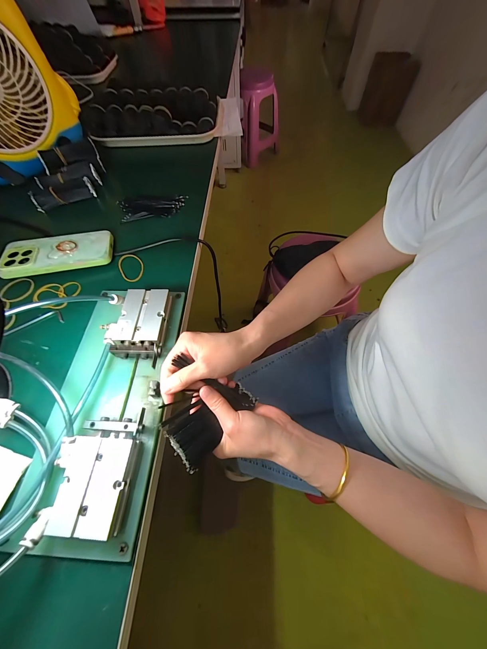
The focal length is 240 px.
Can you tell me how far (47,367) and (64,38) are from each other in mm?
986

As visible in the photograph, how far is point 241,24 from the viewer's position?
1.197m

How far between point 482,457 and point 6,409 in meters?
0.420

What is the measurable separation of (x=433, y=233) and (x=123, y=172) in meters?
0.665

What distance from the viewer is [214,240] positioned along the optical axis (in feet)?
4.492

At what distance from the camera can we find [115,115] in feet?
1.675

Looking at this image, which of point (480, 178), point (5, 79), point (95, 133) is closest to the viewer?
point (480, 178)

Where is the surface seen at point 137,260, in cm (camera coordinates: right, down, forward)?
(-16.8, -10.2, 38.1)

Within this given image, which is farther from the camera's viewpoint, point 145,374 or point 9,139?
point 9,139

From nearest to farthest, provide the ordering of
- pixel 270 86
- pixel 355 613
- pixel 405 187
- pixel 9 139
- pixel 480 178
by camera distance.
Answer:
pixel 480 178 < pixel 405 187 < pixel 9 139 < pixel 355 613 < pixel 270 86

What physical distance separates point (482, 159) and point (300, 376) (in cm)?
40.7

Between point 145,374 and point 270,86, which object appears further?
point 270,86

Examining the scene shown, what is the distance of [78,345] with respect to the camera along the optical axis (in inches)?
12.28

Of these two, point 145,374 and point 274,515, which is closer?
point 145,374

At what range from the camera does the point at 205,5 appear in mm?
1143

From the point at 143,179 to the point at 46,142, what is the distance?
18.9 cm

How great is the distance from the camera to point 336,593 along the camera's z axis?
75.1 centimetres

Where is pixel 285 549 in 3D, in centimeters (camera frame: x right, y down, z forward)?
(13.2, 71.2, 75.6)

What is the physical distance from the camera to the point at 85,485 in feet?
0.700

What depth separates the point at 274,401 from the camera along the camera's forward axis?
0.497m

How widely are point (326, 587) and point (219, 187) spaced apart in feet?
6.956

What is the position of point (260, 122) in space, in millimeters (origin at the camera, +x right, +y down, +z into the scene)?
(124, -1444, 1714)

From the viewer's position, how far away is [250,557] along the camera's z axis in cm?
72.7
